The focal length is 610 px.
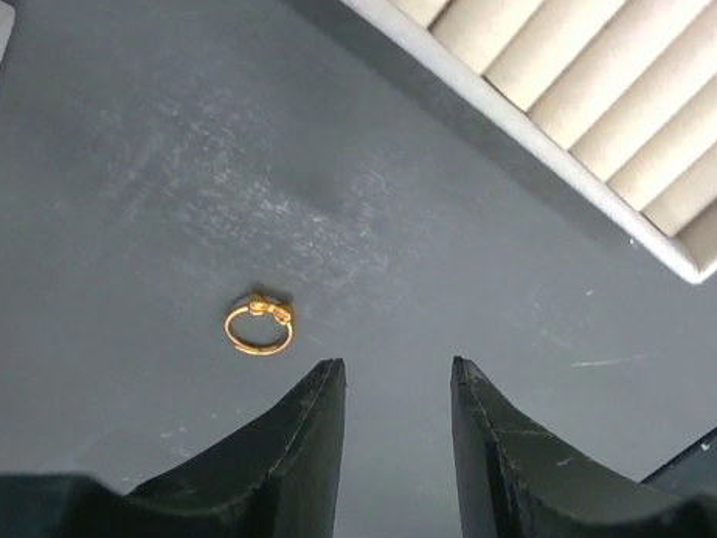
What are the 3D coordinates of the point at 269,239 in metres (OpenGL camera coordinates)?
(-0.026, 0.008, -0.178)

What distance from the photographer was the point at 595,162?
15.0 cm

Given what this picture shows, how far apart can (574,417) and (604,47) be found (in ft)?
0.479

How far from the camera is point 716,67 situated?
0.141m

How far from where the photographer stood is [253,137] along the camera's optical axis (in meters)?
0.161

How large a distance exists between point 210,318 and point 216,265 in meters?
0.020

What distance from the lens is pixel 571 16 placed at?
0.133 m

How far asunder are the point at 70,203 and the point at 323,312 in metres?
0.078

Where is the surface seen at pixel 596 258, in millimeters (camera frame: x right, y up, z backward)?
(75, 3, -188)

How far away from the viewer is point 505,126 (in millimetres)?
132

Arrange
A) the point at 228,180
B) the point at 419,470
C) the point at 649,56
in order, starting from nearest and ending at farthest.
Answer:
the point at 649,56
the point at 228,180
the point at 419,470

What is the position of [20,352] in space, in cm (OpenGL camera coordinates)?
(-10.7, -2.7, -19.6)

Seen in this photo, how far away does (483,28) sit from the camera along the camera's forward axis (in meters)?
0.133

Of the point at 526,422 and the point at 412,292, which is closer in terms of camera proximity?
the point at 526,422

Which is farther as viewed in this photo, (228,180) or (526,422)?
(228,180)

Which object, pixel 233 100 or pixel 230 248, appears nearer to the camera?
pixel 233 100

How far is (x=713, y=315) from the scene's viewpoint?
8.05 inches

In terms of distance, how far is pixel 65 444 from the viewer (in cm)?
22.1

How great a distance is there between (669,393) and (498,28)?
0.163 m

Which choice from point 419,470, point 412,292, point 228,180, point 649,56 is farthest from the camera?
point 419,470

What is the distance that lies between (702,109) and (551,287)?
0.069 metres

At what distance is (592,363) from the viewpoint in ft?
0.702

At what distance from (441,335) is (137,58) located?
12.1 centimetres
